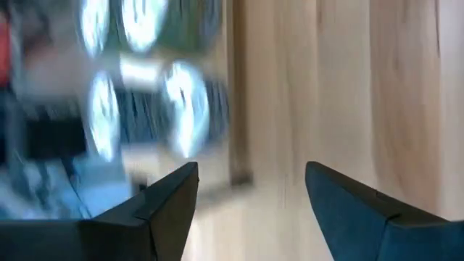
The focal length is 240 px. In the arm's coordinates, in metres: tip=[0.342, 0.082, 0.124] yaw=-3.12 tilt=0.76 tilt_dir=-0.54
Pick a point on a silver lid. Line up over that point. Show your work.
Silver lid: pixel (142, 11)
Going straight down, the gripper lands at: (336, 156)
Error right in the picture: about -0.126 m
Error up in the picture: about 0.127 m
Picture right, in the arm's axes = (cos(yaw), sin(yaw)) = (cos(-3.12), sin(-3.12)) = (-1.000, -0.022)
Picture up, in the arm's axes = (-sin(yaw), cos(yaw)) = (0.022, -1.000)
Move = error right * picture right + error up * picture up = -0.126 * (-1.000, -0.022) + 0.127 * (0.022, -1.000) = (0.129, -0.124) m
New position = tip + move = (0.342, 0.082) + (0.129, -0.124) = (0.471, -0.042) m
Length of the move = sqrt(0.129^2 + (-0.124)^2) = 0.179 m
Lined up before moving (within 0.02 m)? 0.179 >= 0.02, so no
